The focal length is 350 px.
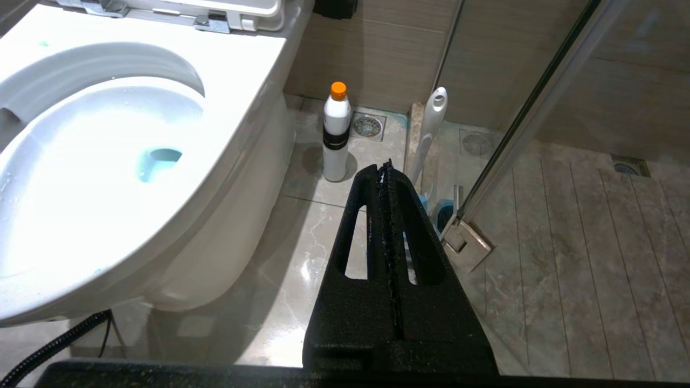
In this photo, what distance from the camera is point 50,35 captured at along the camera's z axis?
20.46 inches

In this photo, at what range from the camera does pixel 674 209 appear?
0.899 metres

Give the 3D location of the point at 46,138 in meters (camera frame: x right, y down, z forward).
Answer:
(-0.456, -0.084, 0.519)

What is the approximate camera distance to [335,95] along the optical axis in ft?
2.312

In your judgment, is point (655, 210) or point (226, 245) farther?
point (655, 210)

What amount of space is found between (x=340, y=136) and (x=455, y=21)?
35.6 cm

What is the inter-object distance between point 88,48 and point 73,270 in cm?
37.1

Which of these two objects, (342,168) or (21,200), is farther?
(342,168)

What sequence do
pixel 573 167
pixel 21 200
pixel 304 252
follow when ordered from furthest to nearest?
pixel 573 167, pixel 304 252, pixel 21 200

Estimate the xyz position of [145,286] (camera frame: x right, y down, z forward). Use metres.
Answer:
(-0.261, 0.119, 0.444)

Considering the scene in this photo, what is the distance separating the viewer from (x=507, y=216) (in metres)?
0.852

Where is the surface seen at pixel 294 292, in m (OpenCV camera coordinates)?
(-0.115, 0.210, 0.740)

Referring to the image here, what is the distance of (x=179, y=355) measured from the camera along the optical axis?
2.183 feet

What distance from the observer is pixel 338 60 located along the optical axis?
934 millimetres

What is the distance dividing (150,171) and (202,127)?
0.264 meters

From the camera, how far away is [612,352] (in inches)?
27.31

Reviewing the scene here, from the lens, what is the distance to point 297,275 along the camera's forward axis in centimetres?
76.0

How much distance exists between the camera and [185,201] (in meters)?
0.382

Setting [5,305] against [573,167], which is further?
[573,167]

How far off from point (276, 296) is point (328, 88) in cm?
60.5

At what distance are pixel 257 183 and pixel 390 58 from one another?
0.472 m

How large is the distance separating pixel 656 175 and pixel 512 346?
691 mm

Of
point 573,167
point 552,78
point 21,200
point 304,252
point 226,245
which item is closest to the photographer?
point 552,78
